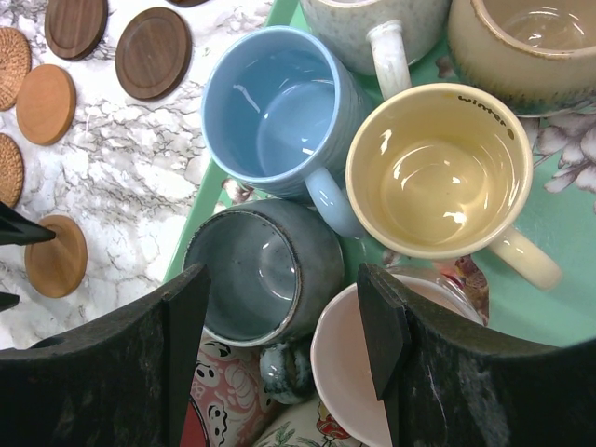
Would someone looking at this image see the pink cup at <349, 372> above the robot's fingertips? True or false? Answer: false
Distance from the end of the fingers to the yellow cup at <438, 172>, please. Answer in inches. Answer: ~6 in
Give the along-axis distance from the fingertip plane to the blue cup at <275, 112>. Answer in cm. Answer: ~17 cm
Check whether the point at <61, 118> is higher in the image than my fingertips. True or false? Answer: true
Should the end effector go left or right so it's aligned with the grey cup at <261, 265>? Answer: left
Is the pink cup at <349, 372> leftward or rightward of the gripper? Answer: right
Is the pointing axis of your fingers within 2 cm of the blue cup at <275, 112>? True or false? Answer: false
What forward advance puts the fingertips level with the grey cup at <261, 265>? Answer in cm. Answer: ~8 cm
